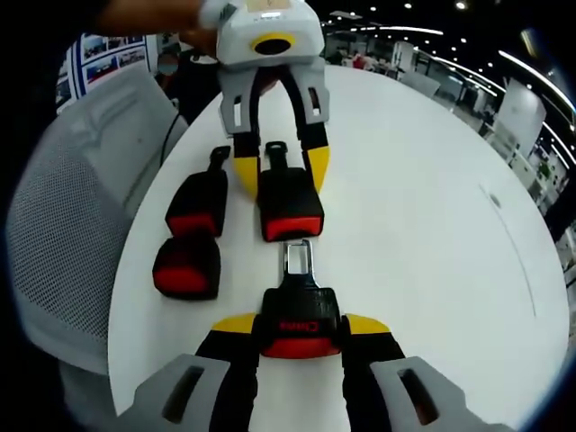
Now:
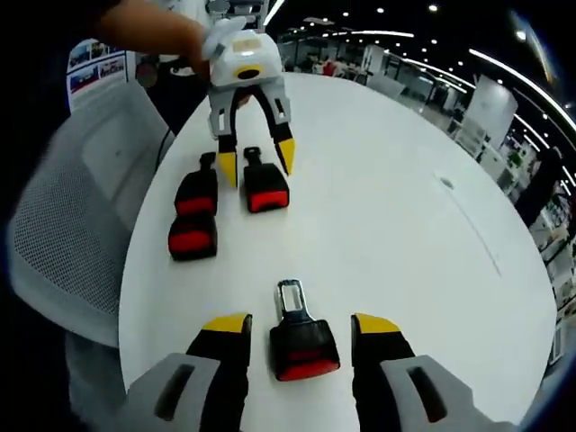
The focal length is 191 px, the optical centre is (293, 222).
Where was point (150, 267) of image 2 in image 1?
[140, 297]
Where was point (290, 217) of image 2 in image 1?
[321, 245]
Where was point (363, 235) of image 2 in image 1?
[412, 275]
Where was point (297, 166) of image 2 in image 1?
[332, 170]
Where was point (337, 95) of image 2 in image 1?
[371, 89]
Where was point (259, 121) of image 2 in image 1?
[286, 111]
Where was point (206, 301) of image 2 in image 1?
hidden
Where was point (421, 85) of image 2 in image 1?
[451, 84]
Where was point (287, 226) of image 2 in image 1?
[316, 260]
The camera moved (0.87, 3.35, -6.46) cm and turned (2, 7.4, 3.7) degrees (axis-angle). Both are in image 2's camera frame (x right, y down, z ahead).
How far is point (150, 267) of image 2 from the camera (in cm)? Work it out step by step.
Same point in image 1: (140, 297)
Lens distortion: too large to triangulate
Depth by eye ≈ 17.0 cm
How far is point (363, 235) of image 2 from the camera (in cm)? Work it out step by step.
Same point in image 1: (412, 275)
Lens distortion: too large to triangulate
Depth by eye ≈ 23.0 cm
